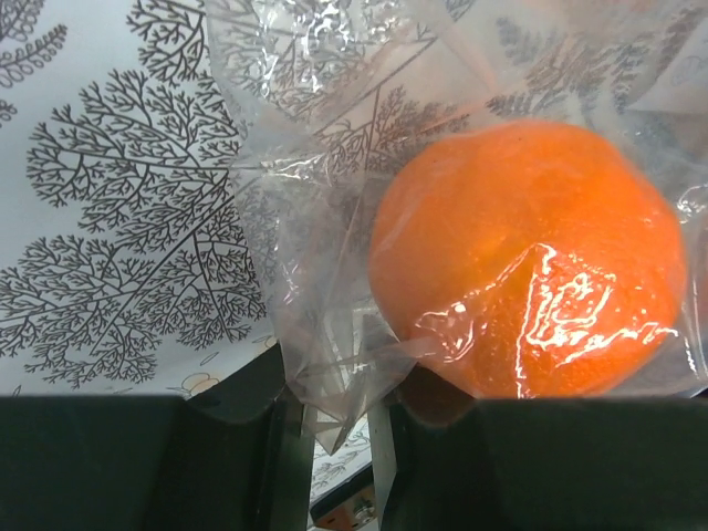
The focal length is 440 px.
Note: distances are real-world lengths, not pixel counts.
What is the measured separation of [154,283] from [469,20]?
0.109 m

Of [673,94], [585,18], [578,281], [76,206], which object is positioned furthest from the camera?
[673,94]

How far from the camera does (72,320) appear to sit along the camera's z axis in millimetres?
117

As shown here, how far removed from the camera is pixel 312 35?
3.80 inches

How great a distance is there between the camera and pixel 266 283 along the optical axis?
0.447ft

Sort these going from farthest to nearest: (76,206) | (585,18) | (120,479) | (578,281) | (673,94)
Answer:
(673,94) > (585,18) > (76,206) > (578,281) > (120,479)

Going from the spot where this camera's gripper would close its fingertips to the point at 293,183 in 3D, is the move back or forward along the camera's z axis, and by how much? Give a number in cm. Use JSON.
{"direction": "back", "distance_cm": 3.3}

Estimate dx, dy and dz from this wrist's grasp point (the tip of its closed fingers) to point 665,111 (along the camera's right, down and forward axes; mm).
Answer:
(127, -80, 18)

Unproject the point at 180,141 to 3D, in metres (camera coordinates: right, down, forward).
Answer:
(-0.038, -0.029, 0.099)

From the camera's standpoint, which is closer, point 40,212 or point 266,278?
point 40,212

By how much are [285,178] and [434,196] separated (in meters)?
0.045

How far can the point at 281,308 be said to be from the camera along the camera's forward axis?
14.5 cm

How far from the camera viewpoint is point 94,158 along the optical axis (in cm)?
9.4

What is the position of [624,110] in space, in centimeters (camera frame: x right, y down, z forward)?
(10.2, -5.8, 15.7)

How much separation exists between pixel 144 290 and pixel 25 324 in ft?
0.098

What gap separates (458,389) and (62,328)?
4.11 inches

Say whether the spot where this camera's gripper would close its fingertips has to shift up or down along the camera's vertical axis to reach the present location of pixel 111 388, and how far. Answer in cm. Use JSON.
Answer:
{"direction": "down", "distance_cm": 2.0}

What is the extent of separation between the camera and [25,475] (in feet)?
0.098

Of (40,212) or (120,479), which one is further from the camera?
(40,212)

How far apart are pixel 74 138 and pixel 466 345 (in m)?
0.091

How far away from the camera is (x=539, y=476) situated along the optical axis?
30 mm

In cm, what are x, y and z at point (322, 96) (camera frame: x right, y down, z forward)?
(-0.6, -4.3, 10.7)

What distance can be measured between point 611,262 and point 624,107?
0.364 feet

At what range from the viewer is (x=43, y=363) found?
121 mm

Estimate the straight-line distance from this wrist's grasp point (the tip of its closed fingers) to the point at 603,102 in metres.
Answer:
0.120

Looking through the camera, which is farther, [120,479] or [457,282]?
[457,282]

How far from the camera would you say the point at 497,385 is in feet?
0.276
